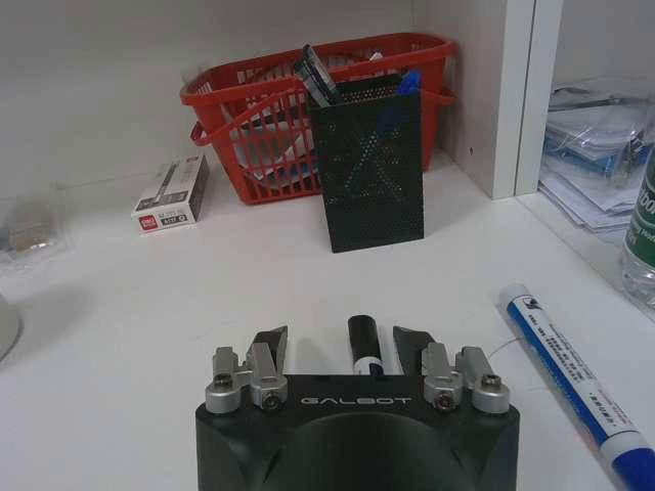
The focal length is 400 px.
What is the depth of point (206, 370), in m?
0.231
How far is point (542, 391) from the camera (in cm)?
18.4
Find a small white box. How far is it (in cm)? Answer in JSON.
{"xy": [171, 199], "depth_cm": 39.7}
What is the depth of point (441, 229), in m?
0.317
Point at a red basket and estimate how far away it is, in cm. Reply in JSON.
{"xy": [249, 102], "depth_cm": 33.8}
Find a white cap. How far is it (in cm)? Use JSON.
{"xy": [515, 291], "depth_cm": 22.6}
